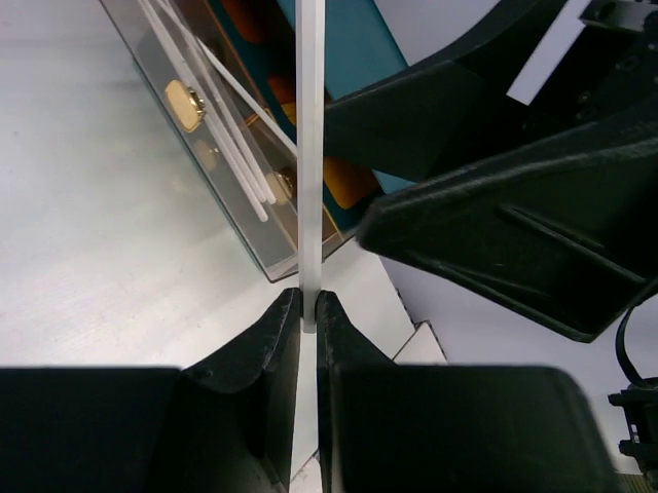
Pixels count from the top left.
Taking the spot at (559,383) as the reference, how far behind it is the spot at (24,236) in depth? 338mm.
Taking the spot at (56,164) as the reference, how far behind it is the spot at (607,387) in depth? 263mm.
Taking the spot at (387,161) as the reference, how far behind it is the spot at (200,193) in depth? 363mm.
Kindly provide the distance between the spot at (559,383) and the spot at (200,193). The distance is about 537mm.
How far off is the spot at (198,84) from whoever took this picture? Around 366mm.
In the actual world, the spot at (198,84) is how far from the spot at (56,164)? Close to 181mm.
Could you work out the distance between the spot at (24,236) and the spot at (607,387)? Close to 855mm.
